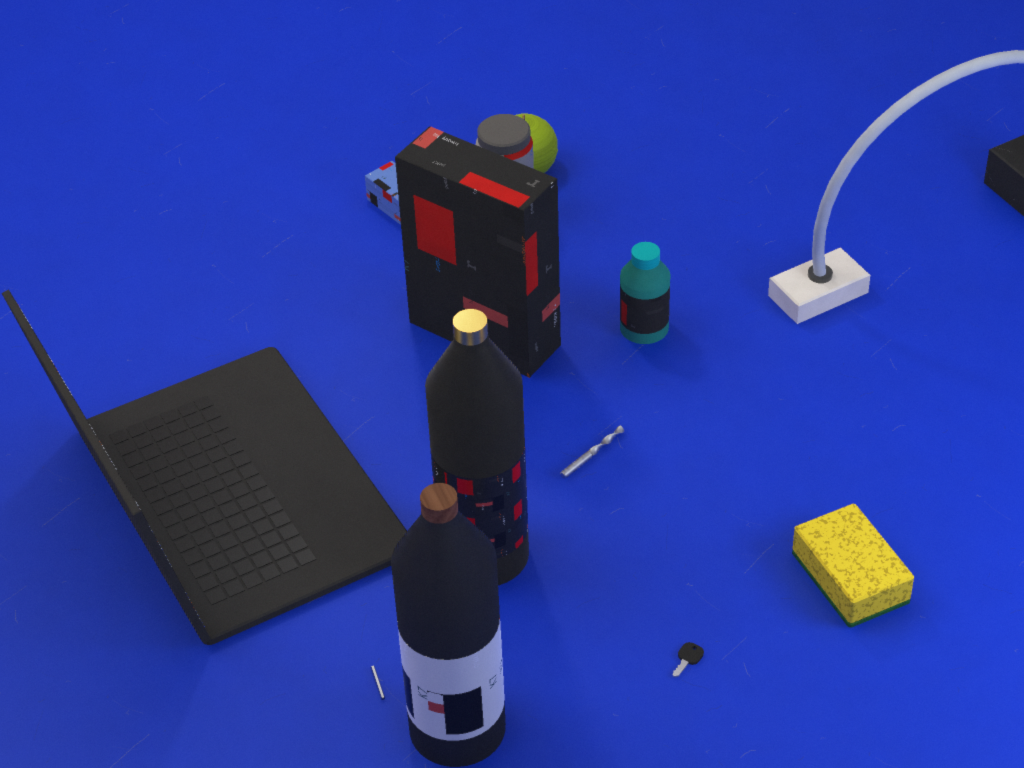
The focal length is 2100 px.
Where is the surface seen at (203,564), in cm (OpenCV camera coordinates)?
(-30.0, 17.5, 204.3)

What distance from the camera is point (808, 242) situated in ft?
7.78

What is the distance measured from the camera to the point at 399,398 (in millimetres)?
2215

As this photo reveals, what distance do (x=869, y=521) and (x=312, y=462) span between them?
0.56 meters

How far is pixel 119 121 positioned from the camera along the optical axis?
257.1 cm

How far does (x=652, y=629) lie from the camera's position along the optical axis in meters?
1.99

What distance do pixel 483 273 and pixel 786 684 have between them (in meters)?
0.53

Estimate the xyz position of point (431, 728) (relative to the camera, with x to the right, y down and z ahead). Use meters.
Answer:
(-0.071, 0.303, 1.849)

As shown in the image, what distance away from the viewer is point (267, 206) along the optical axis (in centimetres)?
244.7

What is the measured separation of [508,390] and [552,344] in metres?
0.38

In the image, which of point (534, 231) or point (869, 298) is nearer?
point (534, 231)

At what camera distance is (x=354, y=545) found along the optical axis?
205.6 cm

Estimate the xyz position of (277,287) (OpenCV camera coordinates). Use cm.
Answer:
(-26.1, -10.8, 234.6)

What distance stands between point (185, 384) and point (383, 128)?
485mm

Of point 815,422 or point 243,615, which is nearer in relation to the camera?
point 243,615

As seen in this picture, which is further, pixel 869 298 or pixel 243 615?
pixel 869 298

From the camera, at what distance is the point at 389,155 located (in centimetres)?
250.7

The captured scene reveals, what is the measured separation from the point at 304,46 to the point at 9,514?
82.4 cm

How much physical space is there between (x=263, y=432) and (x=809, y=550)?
575mm

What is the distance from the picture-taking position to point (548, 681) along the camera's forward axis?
6.385 feet

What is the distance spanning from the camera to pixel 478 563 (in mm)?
1724
